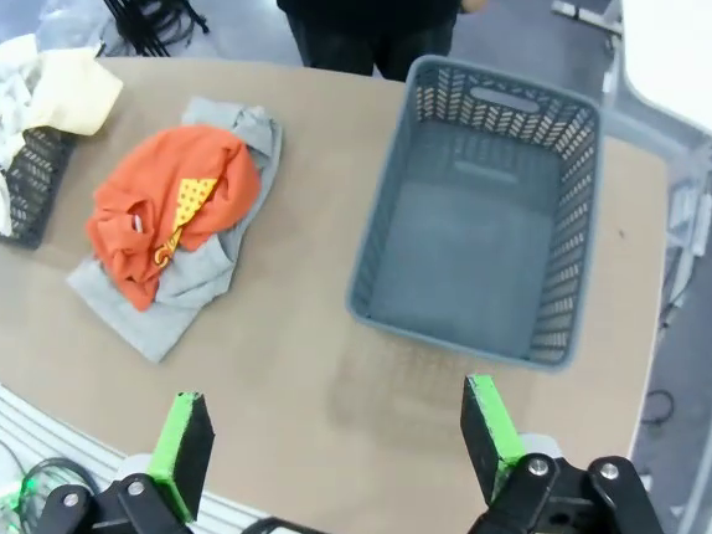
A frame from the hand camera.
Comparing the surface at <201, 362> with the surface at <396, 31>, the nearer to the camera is the surface at <201, 362>.
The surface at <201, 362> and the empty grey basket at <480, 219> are 39.2 cm apart.
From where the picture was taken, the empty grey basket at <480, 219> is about 54.0 cm away.
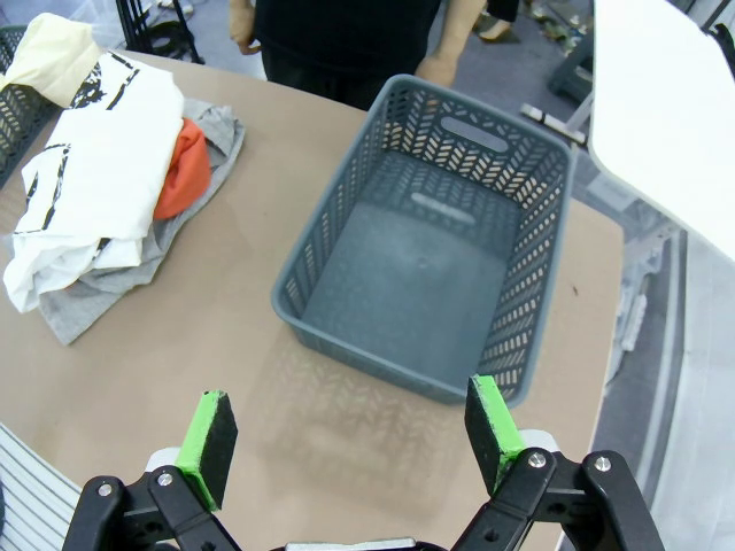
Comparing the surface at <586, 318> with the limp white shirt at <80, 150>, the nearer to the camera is the limp white shirt at <80, 150>.
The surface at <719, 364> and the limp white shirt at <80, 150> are 190.7 cm apart.
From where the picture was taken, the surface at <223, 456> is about 11.2 cm away.
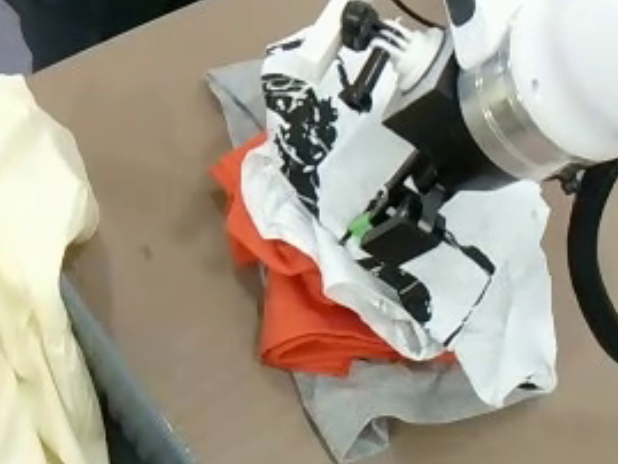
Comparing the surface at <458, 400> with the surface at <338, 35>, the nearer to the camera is the surface at <338, 35>.
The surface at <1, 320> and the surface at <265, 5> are 40.0 cm apart.
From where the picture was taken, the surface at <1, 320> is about 48.3 cm away.
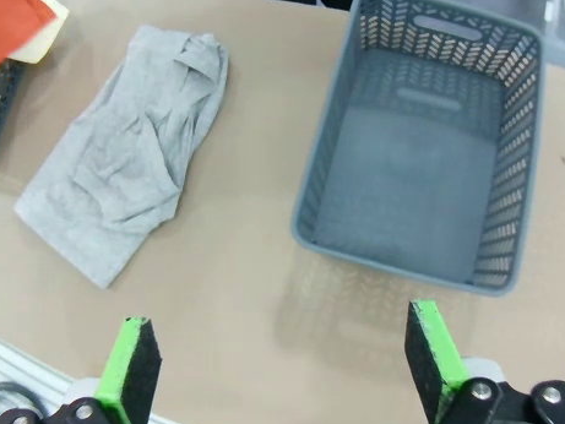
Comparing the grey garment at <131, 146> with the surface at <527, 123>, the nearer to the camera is the surface at <527, 123>.
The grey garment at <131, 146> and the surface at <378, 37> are 35.1 cm apart.
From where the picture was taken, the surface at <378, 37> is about 53.4 cm away.
